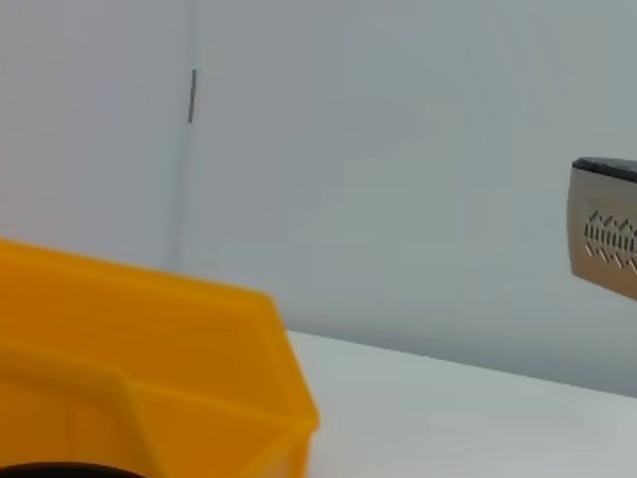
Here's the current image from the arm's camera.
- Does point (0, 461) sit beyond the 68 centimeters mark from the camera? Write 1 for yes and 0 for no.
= 0
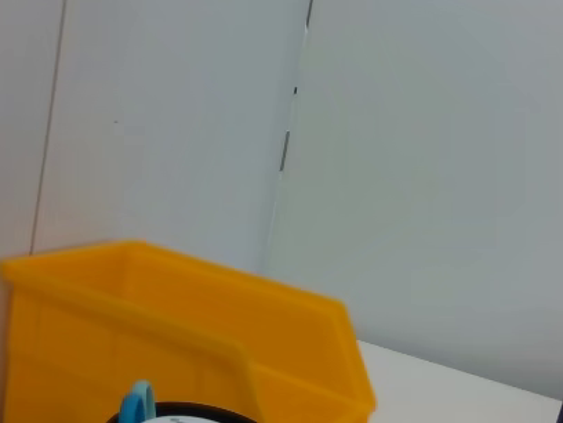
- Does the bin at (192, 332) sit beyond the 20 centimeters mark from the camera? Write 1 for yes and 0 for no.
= 1
